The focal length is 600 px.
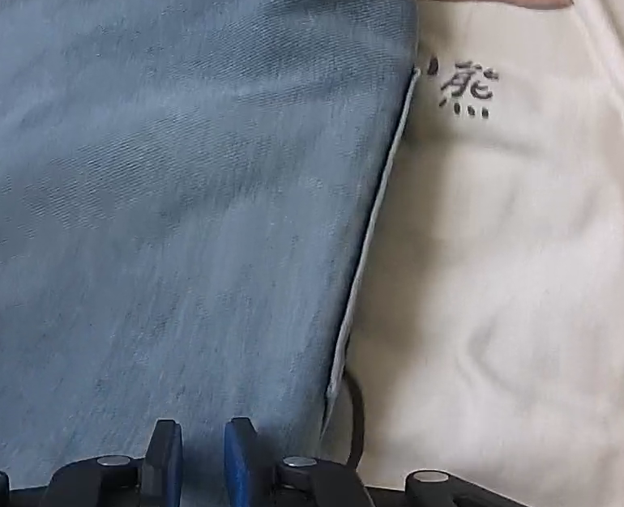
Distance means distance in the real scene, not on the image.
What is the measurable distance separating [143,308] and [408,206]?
3.69 inches

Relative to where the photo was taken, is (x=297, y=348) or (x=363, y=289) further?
(x=363, y=289)

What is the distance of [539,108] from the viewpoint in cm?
19.4

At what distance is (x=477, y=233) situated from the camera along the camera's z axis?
0.636 ft

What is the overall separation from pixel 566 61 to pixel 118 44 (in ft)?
0.53

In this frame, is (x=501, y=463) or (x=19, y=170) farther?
(x=19, y=170)

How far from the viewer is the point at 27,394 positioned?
0.582 ft

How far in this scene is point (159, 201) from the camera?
7.47 inches

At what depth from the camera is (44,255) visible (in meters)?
0.19

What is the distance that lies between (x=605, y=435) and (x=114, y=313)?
15.7 cm

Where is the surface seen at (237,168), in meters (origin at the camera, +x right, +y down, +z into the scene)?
(-0.023, -0.027, 0.188)

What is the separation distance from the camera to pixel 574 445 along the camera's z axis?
16.3 centimetres

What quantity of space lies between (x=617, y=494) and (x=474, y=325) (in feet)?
0.23

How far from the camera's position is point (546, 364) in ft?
0.57

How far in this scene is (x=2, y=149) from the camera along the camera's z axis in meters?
0.20

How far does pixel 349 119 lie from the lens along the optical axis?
0.618 ft

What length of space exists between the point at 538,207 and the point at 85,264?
0.491ft

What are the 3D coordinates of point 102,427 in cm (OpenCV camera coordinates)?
(-6.3, 5.2, 17.0)

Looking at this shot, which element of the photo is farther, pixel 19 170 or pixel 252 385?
pixel 19 170

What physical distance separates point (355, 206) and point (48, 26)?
14.2 cm

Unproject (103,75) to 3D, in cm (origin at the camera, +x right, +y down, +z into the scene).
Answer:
(-7.4, -6.6, 20.5)
